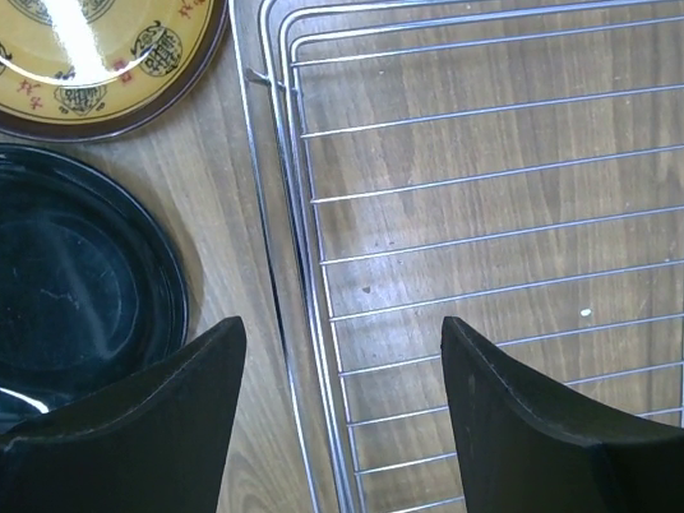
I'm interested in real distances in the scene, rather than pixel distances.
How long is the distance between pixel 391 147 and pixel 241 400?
0.161m

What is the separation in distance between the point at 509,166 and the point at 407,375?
131mm

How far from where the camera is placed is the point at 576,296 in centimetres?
28.8

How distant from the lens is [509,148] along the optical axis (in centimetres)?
26.4

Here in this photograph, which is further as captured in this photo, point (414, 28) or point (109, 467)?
point (414, 28)

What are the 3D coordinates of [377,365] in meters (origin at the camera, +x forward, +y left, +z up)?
(0.285, -0.020, -0.062)

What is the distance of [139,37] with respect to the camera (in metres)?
0.231

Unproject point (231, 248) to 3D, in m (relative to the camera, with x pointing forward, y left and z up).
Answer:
(0.262, 0.057, 0.004)

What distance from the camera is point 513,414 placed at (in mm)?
77

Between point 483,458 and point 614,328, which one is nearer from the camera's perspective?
point 483,458

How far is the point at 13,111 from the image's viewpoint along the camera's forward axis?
231mm

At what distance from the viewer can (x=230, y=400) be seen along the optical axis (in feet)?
0.436

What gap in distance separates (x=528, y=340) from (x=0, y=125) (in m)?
0.291

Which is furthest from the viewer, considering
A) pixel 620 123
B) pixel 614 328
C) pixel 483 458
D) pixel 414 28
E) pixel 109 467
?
pixel 614 328

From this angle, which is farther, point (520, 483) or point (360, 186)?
point (360, 186)

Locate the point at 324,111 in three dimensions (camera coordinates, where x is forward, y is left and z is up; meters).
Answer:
(0.251, 0.008, 0.072)

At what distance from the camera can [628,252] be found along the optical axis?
28.4cm

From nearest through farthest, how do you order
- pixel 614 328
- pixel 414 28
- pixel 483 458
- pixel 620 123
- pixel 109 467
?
pixel 109 467 < pixel 483 458 < pixel 414 28 < pixel 620 123 < pixel 614 328

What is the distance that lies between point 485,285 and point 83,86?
0.226 meters

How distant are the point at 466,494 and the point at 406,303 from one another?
0.166 m

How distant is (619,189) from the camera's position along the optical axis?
275mm

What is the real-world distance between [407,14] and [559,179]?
11.9 cm

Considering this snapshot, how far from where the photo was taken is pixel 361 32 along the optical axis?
9.57 inches
